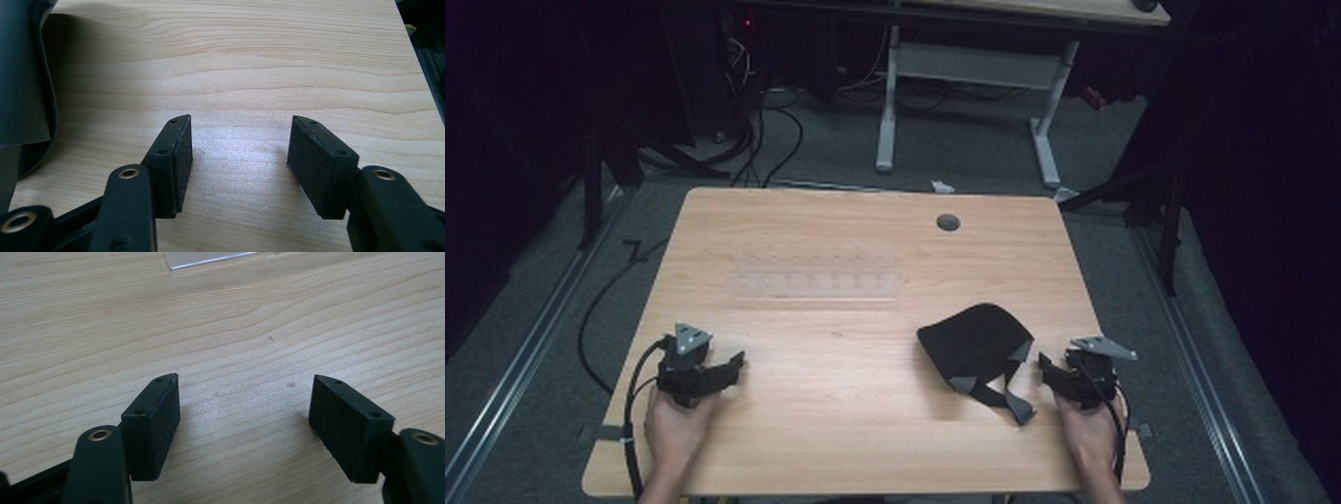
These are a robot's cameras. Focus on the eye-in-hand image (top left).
Operator: What distance is point <393, 13> from the camera at? Roughly is fine.
Robot: around 164 mm
Operator: Camera-to-point <109, 110> range? Roughly is fine.
Robot: around 122 mm
Operator: Between point <302, 65> and point <226, 235>, how far is it? Roughly is fine.
Robot: around 105 mm
Operator: Please give distance of point <183, 86> from point <429, 150>. Roughly is fine.
Robot: around 130 mm
Operator: Between point <302, 65> and point <226, 235>, which is further from where the shot was taken?
Robot: point <302, 65>
Operator: Tell me: point <429, 150> or point <393, 70>, which is nearer the camera?
Robot: point <429, 150>
Operator: Find the distance between point <183, 86> and the camera. Roughly is fine.
Robot: around 130 mm
